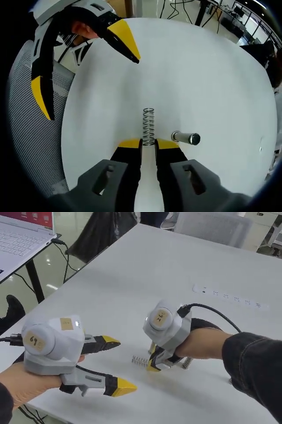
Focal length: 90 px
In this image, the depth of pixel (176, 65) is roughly 17.3 centimetres.
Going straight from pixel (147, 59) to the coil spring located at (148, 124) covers 12.7 centimetres.
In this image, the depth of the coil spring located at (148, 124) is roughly 13.2 centimetres.
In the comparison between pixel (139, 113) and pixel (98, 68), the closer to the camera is pixel (139, 113).
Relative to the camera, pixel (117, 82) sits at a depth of 15.9 centimetres.
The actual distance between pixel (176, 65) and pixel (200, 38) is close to 19.0 centimetres.
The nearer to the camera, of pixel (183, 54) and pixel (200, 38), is pixel (183, 54).
